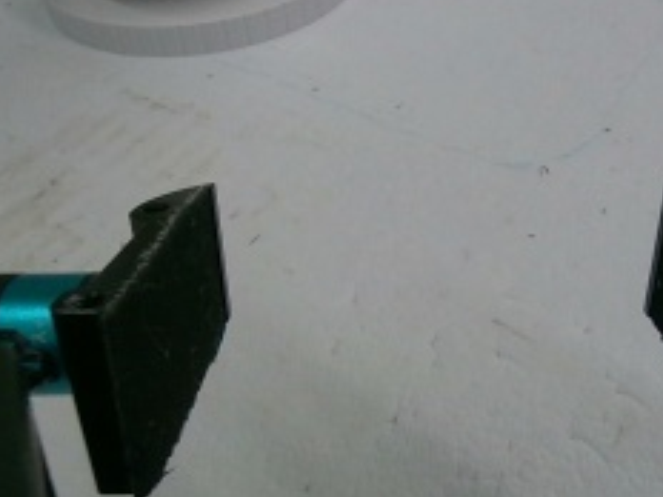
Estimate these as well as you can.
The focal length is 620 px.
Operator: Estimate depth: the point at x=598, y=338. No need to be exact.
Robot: 17 centimeters
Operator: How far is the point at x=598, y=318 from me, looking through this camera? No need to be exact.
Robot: 18 centimeters
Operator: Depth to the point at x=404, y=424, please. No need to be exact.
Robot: 16 centimeters
